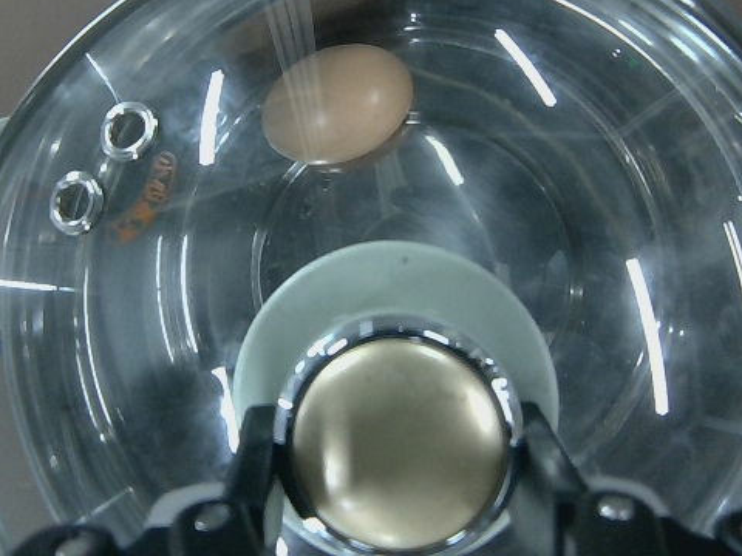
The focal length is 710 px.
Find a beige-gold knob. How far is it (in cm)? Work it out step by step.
Position in the image: (399, 437)
Endpoints: (321, 520), (473, 369)
Apparent size = √((473 - 321)² + (520 - 369)²) = 214 px
True size ≈ 4.1 cm
Distance = focal length × true size / apparent size = 710 × 4.1 / 214 = 13.6 cm
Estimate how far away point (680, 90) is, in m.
0.200
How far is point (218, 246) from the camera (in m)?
0.284
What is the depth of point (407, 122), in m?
0.275
